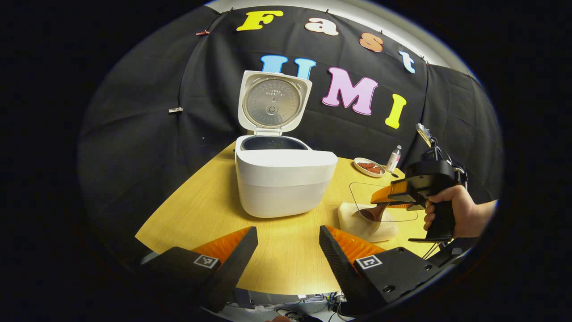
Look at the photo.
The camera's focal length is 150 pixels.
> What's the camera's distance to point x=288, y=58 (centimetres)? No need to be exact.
Approx. 62 centimetres
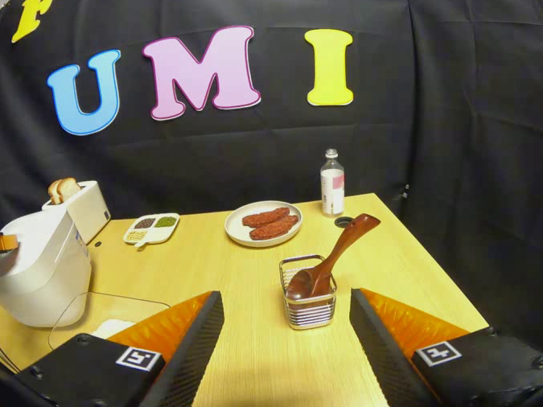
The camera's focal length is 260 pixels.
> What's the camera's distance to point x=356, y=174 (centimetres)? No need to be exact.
Approx. 98 centimetres
